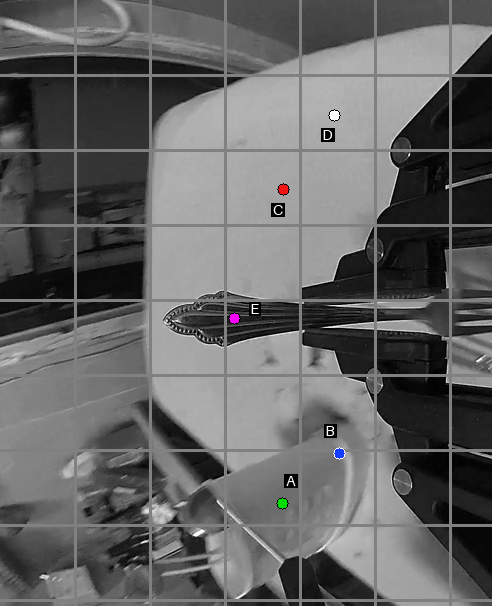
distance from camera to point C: 0.260 m
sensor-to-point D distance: 0.201 m
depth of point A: 0.200 m
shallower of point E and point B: Point E
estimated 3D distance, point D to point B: 0.259 m
